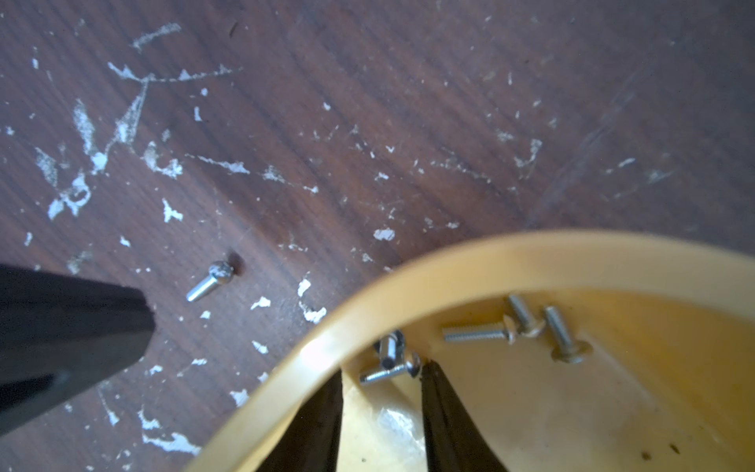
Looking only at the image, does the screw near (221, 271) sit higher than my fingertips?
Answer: Yes.
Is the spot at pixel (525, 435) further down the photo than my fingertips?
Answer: Yes.
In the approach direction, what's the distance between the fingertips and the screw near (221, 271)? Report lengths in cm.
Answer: Approximately 2.8 centimeters.
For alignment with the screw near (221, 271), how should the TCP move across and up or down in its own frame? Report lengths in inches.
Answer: 2.6 inches to the left and 1.0 inches up.
